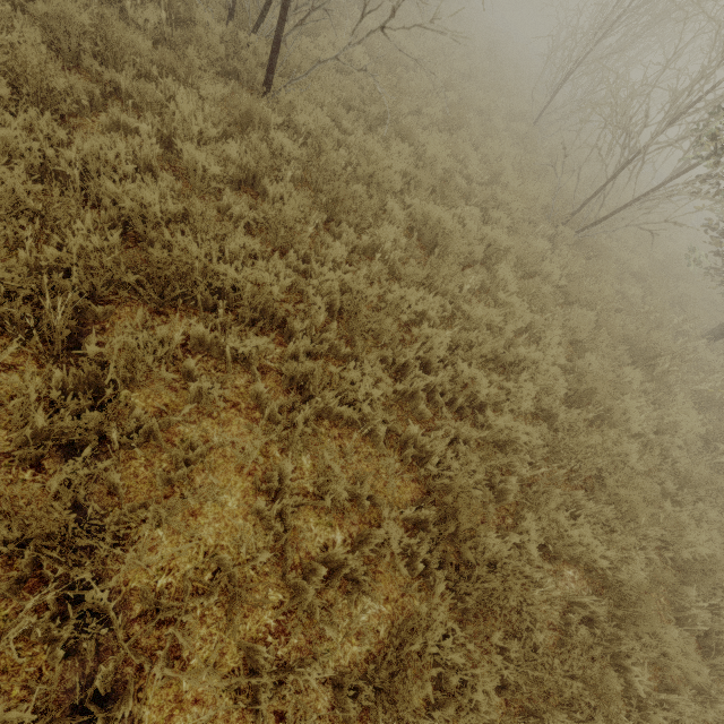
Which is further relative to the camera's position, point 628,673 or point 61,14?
point 61,14

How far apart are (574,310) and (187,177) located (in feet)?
21.9

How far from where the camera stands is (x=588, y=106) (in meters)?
6.69

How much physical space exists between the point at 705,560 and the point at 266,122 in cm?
834

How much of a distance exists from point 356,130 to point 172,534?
7629mm

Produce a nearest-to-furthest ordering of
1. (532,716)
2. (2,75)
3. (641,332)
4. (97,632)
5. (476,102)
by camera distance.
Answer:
(97,632) < (532,716) < (2,75) < (641,332) < (476,102)

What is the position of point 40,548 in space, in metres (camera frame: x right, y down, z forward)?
(-1.86, 1.08, 2.09)

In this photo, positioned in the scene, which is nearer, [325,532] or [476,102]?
[325,532]

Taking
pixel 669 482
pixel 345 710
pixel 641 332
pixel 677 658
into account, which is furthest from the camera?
pixel 641 332

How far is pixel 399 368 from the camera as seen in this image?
4.32 m

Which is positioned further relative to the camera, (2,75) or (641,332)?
(641,332)

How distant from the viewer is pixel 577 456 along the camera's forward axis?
4.42 metres

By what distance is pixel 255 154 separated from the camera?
4957mm

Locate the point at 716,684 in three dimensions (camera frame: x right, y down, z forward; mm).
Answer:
(3630, 3306, 3705)

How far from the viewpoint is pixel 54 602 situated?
204 cm

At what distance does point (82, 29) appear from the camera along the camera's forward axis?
4.52 meters

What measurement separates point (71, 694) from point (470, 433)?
353 cm

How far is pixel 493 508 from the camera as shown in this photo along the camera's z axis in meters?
3.80

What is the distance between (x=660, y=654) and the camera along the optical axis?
3.40m

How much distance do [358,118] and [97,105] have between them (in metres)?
4.90

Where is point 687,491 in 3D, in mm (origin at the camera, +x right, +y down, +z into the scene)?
(4759, 1895, 5297)

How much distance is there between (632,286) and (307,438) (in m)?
9.61

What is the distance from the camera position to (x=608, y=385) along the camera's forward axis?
201 inches
